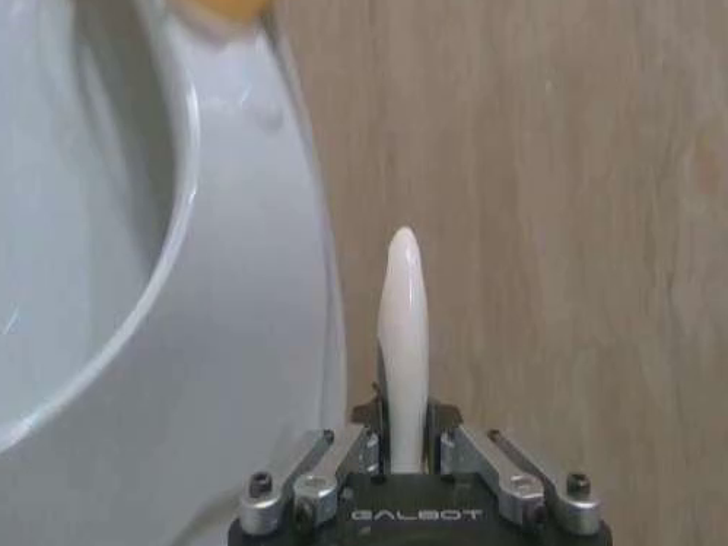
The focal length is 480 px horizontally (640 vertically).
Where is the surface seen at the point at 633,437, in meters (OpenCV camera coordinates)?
(0.229, 0.105, 0.393)

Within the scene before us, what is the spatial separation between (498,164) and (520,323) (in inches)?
4.60

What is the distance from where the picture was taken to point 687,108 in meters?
0.38

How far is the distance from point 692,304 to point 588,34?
0.20m

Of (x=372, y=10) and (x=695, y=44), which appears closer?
(x=695, y=44)

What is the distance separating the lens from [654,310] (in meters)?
0.39

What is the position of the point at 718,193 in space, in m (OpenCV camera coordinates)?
(0.285, -0.048, 0.366)

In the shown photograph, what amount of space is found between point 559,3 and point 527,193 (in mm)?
135

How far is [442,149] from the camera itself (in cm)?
48.3

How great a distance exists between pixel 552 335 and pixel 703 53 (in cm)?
21.4

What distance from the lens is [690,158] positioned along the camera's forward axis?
37.6cm

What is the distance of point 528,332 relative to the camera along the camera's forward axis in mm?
437

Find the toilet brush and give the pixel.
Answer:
[404, 337]

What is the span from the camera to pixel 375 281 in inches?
21.17

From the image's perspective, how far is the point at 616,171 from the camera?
403 millimetres

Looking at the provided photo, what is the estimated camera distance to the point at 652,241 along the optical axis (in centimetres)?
38.8
